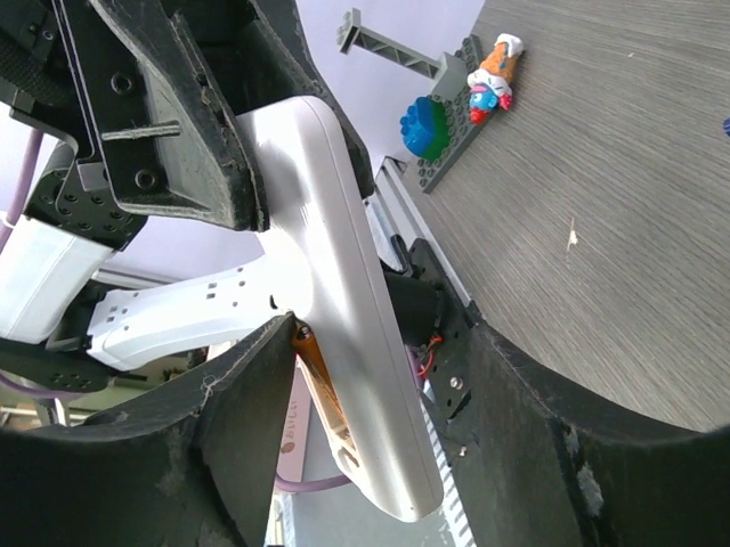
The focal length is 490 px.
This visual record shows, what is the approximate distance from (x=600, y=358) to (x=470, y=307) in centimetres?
14.7

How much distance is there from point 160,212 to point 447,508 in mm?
334

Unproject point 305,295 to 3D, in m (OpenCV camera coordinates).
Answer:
(-0.015, 0.006, 0.130)

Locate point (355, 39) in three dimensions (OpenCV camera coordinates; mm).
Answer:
(-9, -222, 467)

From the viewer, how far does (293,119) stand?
0.109m

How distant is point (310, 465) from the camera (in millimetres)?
686

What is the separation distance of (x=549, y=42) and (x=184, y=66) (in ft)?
1.228

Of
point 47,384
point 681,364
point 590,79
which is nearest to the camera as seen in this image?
point 681,364

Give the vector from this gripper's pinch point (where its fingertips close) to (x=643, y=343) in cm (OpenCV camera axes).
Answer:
(14.8, 2.1, 11.2)

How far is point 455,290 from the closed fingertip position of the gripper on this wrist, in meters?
0.312

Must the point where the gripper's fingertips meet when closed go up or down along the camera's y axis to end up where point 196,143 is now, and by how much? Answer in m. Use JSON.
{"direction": "up", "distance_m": 0.048}

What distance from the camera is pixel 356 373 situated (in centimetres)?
13.2

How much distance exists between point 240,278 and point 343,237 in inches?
12.66

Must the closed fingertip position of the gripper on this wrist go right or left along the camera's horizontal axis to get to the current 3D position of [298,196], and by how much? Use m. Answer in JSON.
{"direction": "left", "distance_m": 0.020}

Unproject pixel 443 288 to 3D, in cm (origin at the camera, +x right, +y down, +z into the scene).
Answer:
(7.3, 1.4, 45.3)

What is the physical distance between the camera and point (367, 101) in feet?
2.147

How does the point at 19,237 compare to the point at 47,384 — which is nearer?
the point at 19,237

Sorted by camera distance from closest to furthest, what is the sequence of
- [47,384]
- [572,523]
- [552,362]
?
1. [572,523]
2. [552,362]
3. [47,384]

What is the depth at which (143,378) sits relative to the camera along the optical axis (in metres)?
0.496

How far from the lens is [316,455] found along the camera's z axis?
26.66 inches

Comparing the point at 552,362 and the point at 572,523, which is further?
the point at 552,362

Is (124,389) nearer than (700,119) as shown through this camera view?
No

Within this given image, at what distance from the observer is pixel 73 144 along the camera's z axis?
0.858 feet

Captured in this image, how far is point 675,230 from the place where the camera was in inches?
10.19

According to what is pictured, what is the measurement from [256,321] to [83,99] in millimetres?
262

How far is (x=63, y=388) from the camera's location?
17.51 inches

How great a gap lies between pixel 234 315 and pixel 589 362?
269 mm
